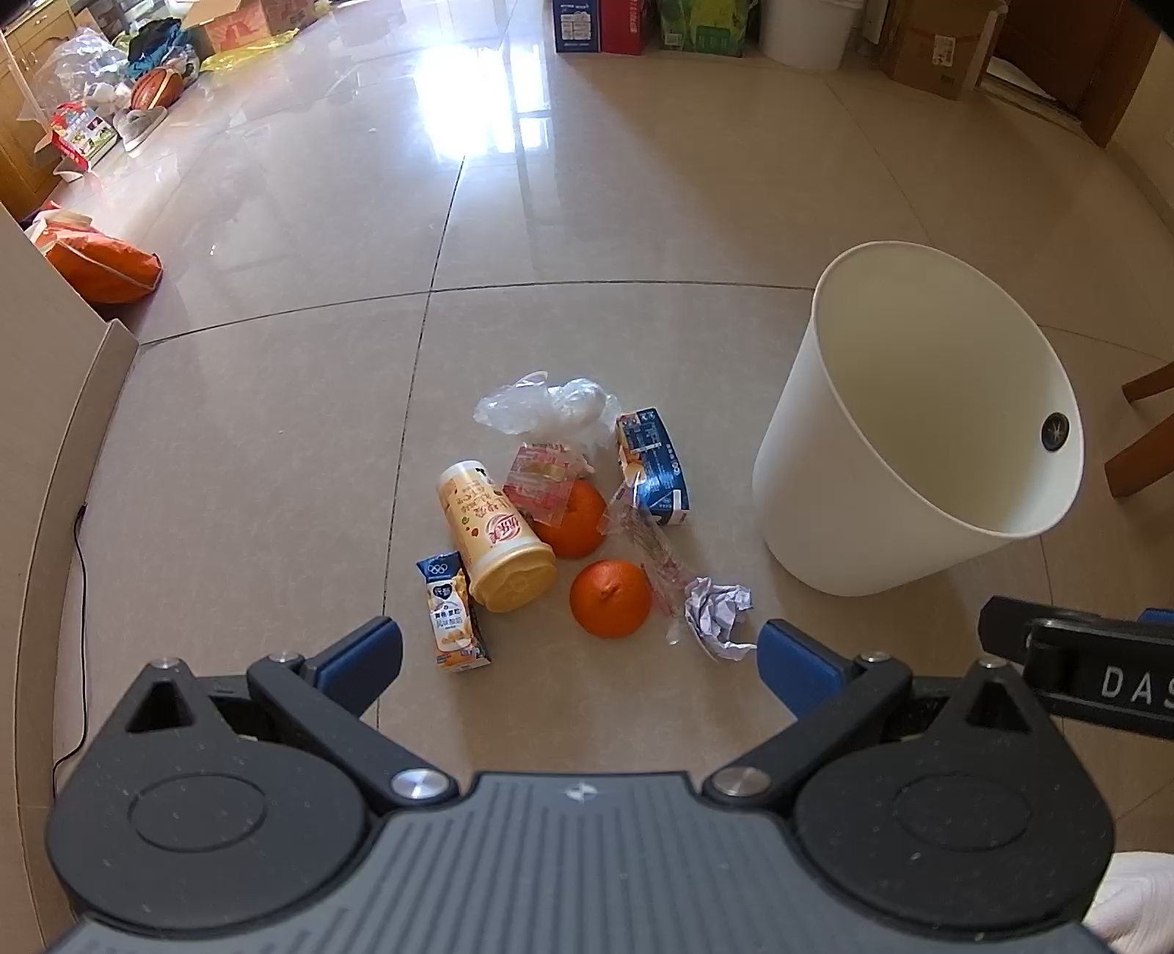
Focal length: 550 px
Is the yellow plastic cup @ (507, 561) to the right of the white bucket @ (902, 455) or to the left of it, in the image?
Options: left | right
left
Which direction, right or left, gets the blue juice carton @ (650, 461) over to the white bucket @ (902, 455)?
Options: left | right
right
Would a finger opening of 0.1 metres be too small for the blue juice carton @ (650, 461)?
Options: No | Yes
No
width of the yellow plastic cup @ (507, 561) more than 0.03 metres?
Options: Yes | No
Yes
